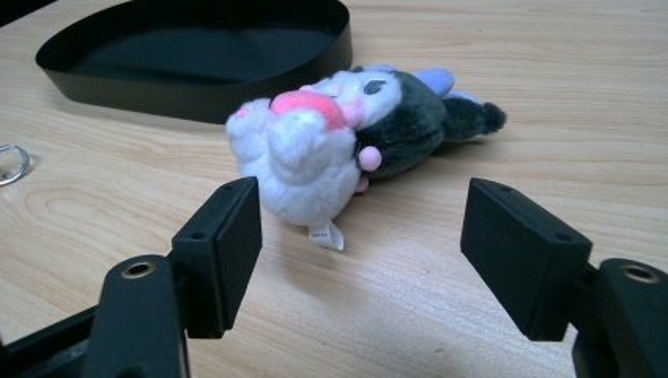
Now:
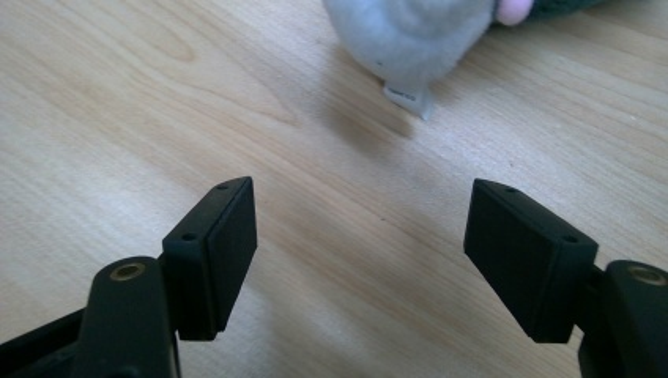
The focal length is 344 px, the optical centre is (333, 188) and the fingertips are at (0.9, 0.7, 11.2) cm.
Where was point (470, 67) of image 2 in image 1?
[375, 210]
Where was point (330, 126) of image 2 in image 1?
[271, 275]
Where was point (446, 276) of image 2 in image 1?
out of view
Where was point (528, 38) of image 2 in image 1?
[412, 183]
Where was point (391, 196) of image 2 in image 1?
[328, 320]
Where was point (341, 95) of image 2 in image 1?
[278, 250]
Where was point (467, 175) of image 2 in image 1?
[392, 289]
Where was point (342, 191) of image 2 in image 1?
[285, 325]
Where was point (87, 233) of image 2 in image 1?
out of view
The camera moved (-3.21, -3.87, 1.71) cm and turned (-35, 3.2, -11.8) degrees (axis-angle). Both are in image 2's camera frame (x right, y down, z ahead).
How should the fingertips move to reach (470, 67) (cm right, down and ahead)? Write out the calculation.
Same point in image 1: (375, 210)
Lens distortion: small
With the camera's turn undone = (375, 210) rotated by (35, -3.2, 11.8) degrees = (378, -11)
Disparity in x = 378 - 470 = -92 px
Pixels from centre = 378 - 333 = 45 px
Depth = (focal length × move right - pixels from centre × move ahead) / disparity = (344 × (-3.21) - 45 × 1.71) / (-92) = (-1104.24 - 76.95) / (-92) = -1181.19 / (-92) = 12.8 cm
Right of the camera = (x - centre x) × depth / focal length = (470 - 333) × 12.8 / 344 = 5.1 cm
Down from the camera = (y - centre y) × depth / focal length = (67 - 188) × 12.8 / 344 = -4.5 cm
From the fingertips = (right, down, depth) - fingertips = (5.1, -4.5, 12.8) - (0.9, 0.7, 11.2) = (4.2, -5.2, 1.6) cm
Is that point where the fingertips would close? no
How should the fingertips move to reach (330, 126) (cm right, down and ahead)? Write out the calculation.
Same point in image 1: (271, 275)
Lens distortion: small
With the camera's turn undone = (271, 275) rotated by (35, -3.2, 11.8) degrees = (252, 40)
Disparity in y = 40 - 126 = -86 px
Pixels from centre = 40 - 188 = -148 px
Depth = (focal length × move down - pixels from centre × move ahead) / disparity = (344 × (-3.87) - (-148) × 1.71) / (-86) = (-1331.28 - (-253.08)) / (-86) = -1078.2 / (-86) = 12.5 cm
Right of the camera = (x - centre x) × depth / focal length = (330 - 333) × 12.5 / 344 = -0.1 cm
Down from the camera = (y - centre y) × depth / focal length = (126 - 188) × 12.5 / 344 = -2.3 cm
From the fingertips = (right, down, depth) - fingertips = (-0.1, -2.3, 12.5) - (0.9, 0.7, 11.2) = (-1.0, -3.0, 1.3) cm
Is that point where the fingertips would close? no
